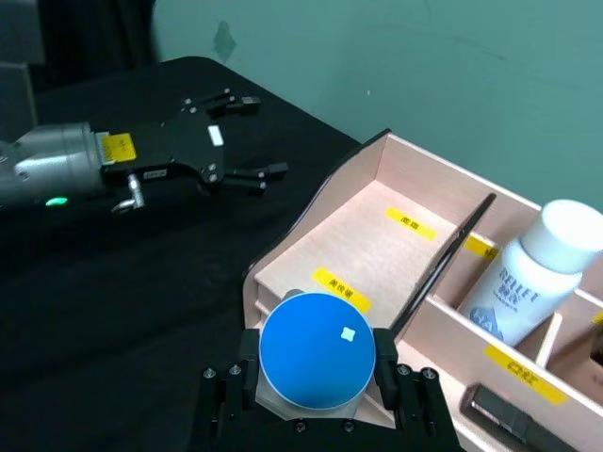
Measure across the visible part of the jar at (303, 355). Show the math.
True size ~ 4.7 cm
Endpoints: (259, 355), (375, 355)
Size in the image = 375 - 259 = 116 px
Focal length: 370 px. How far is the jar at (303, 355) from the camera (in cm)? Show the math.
Depth = focal length * true size / size in the image = 370 * 4.7 / 116 = 15.0 cm
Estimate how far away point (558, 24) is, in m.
0.350
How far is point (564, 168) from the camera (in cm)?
40.5
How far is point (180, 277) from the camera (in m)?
0.378
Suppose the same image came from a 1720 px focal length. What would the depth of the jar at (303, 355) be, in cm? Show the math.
Depth = focal length * true size / size in the image = 1720 * 4.7 / 116 = 69.7 cm
